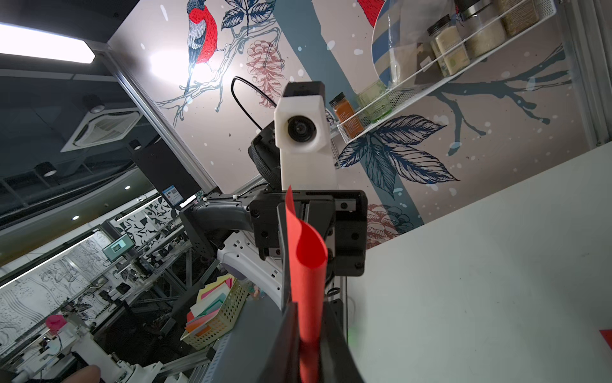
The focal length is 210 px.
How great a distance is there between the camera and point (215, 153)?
740 millimetres

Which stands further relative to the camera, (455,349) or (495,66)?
(495,66)

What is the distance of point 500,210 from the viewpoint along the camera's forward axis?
1.714ft

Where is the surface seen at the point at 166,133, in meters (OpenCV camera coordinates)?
(-0.466, -0.170, 0.710)

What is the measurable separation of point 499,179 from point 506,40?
0.35m

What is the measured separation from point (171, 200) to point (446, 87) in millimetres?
990

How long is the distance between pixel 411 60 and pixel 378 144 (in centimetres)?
22.7

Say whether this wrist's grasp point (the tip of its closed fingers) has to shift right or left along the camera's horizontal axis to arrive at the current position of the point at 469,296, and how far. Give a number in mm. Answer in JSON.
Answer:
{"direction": "right", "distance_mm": 312}

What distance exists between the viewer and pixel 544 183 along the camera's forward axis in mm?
512

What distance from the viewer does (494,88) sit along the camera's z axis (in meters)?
0.55

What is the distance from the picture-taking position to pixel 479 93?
1.846ft

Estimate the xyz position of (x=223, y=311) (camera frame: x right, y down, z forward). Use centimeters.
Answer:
(-29.6, 40.6, 76.3)

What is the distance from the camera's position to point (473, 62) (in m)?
0.45

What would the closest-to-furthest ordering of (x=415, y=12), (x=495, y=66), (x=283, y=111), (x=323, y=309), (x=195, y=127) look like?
(x=323, y=309), (x=283, y=111), (x=415, y=12), (x=495, y=66), (x=195, y=127)

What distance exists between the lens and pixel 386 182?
69.0 centimetres

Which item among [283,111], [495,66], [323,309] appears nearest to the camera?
[323,309]

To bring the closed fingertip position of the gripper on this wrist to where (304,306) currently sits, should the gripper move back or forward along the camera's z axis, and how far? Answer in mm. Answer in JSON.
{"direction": "back", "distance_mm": 24}

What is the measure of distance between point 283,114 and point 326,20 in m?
0.56

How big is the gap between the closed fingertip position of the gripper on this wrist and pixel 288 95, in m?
0.13

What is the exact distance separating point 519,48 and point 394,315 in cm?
65.8

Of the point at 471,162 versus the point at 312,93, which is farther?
the point at 471,162

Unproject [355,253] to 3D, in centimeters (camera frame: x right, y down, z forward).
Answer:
(4.2, 5.3, 19.0)

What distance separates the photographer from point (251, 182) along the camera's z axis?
0.74 metres

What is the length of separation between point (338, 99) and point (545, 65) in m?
0.51

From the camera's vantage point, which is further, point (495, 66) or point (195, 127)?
point (195, 127)

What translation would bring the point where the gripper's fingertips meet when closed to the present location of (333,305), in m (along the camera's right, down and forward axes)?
(0.070, 0.243, 0.486)

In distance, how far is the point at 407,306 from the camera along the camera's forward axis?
47.0 cm
